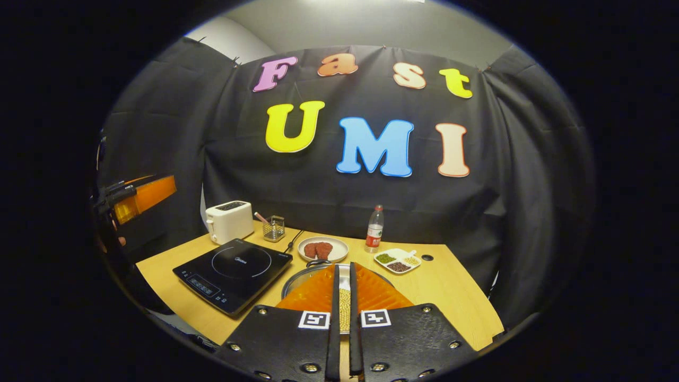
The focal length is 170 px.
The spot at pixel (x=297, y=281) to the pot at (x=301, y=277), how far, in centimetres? 1.8 centimetres
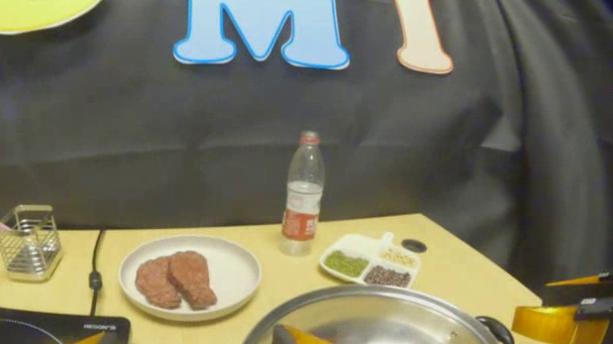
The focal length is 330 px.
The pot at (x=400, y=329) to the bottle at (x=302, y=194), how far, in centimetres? 29.5 centimetres
